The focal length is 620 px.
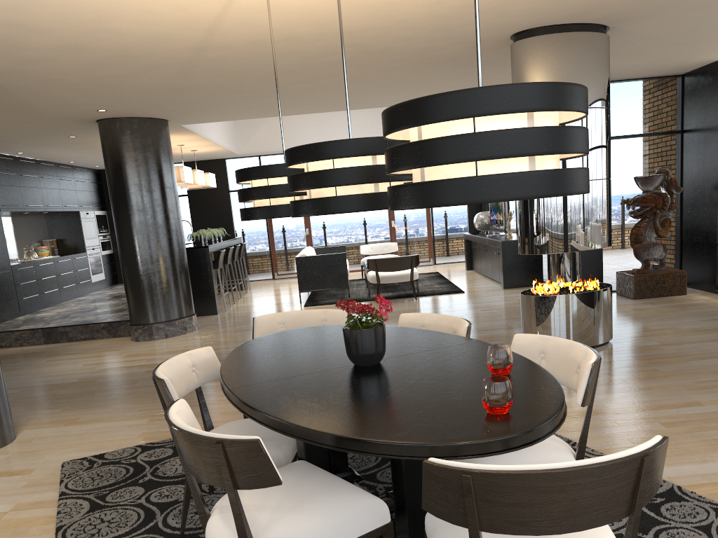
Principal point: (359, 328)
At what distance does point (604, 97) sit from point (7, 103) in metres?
5.59

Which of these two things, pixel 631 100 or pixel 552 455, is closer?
pixel 552 455

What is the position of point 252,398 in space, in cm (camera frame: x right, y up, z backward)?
(-40, -26, -232)

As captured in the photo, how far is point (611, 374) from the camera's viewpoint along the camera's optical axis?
478 centimetres

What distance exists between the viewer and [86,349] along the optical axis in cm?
768

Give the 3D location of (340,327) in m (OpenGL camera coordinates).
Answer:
(-0.11, 0.00, -3.55)

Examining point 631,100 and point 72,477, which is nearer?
point 72,477

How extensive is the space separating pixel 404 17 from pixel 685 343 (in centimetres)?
364

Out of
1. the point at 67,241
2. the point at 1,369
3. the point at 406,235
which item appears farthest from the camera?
the point at 406,235

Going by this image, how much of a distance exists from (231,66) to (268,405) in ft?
13.7

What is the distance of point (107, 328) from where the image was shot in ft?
27.4

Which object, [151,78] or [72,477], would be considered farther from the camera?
[151,78]

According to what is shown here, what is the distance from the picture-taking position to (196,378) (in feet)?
10.1

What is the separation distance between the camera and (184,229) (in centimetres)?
1384

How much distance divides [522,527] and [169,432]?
3.34 metres

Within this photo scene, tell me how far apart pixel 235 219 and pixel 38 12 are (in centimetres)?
1018

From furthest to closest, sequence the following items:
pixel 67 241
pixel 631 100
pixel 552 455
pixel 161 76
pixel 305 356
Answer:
pixel 67 241
pixel 631 100
pixel 161 76
pixel 305 356
pixel 552 455

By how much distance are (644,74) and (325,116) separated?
680cm

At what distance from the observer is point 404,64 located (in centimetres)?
595

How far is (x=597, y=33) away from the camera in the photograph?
200 inches

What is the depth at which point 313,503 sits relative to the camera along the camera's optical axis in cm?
215

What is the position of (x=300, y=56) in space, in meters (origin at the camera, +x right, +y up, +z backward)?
(-0.50, 2.32, -5.27)

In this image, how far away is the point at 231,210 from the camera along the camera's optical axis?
1373 cm
